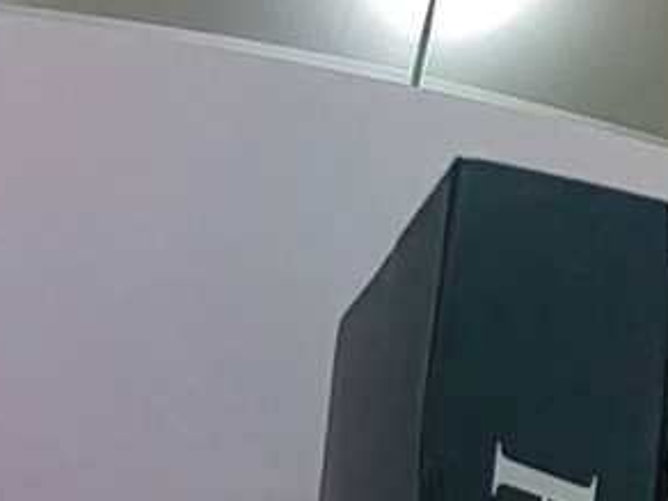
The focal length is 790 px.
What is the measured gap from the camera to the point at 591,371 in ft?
0.402

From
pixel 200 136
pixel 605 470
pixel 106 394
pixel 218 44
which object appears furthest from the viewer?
pixel 218 44

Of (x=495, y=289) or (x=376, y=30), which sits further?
(x=376, y=30)

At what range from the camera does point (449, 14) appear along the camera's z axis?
62.1cm

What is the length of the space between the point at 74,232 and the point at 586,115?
0.397 m

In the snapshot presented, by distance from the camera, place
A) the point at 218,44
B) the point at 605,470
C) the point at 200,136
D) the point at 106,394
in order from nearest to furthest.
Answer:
the point at 605,470 < the point at 106,394 < the point at 200,136 < the point at 218,44

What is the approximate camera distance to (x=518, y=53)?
2.015 ft

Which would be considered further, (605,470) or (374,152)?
(374,152)

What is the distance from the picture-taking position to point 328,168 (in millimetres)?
539

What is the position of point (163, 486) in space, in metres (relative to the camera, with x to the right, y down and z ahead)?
(-0.110, 0.145, 0.472)

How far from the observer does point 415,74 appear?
604 mm

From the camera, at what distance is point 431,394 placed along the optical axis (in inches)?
4.71

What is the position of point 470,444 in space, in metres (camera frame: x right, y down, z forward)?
(0.021, 0.030, 0.118)

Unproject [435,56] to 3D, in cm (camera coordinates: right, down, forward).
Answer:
(7.8, -15.5, 61.0)

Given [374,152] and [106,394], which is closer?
[106,394]

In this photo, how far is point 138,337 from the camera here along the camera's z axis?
499 mm

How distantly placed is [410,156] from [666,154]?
7.62 inches

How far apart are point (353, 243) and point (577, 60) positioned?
0.258 meters

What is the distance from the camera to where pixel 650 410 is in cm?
12.2

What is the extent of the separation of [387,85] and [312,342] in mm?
193

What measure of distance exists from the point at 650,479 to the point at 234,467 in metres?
0.389

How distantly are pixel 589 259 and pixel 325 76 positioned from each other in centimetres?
45.3

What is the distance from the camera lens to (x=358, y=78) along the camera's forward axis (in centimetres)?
56.0
